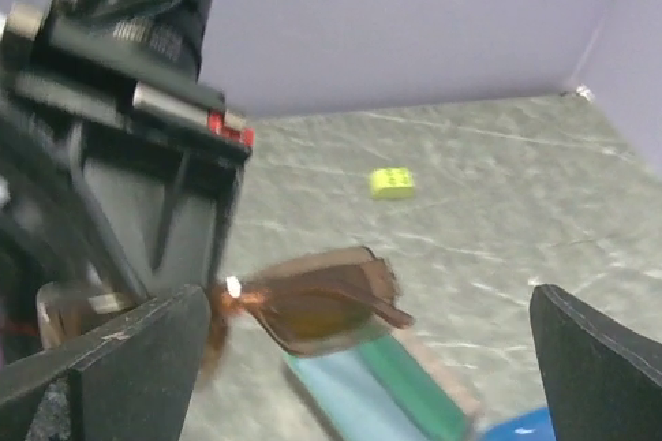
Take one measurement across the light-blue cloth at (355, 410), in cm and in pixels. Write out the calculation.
Actual size ~ 5.5 cm
Edges: (336, 427), (383, 388)
Size in pixels = sqrt((383 - 336)**2 + (427 - 388)**2) = 61 px
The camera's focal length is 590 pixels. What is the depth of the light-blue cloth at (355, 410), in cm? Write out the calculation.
Depth = focal length * actual size / size in pixels = 590 * 5.5 / 61 = 53.2 cm
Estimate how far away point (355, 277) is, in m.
0.262
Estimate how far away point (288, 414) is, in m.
0.509
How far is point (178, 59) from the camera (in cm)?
25.2
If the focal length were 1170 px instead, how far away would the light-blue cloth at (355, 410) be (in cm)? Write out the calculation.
Depth = focal length * actual size / size in pixels = 1170 * 5.5 / 61 = 105.5 cm
